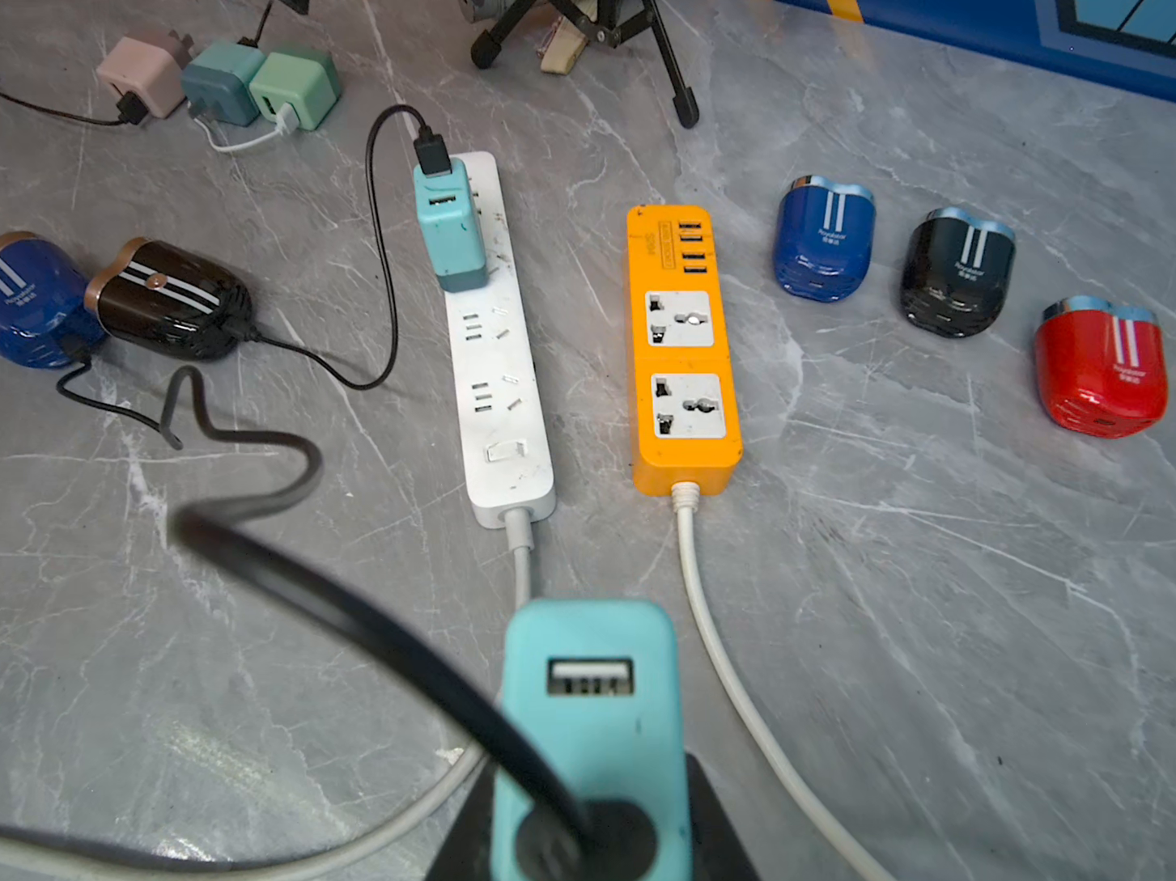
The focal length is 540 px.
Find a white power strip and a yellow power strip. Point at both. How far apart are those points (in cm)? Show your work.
White power strip: at (507, 467), depth ~ 25.3 cm
Yellow power strip: at (681, 358), depth ~ 27.4 cm
Difference across the image ~ 9.8 cm
Depth difference = 27.4 - 25.3 = 2.1 cm
Straight-line distance = sqrt(difference across the image**2 + depth difference**2) = sqrt(9.8**2 + 2.1**2) = 10.0 cm
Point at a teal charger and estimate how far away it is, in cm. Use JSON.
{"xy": [443, 193], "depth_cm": 25.8}
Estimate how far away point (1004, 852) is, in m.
0.22
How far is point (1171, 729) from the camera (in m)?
0.24
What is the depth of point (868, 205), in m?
0.32
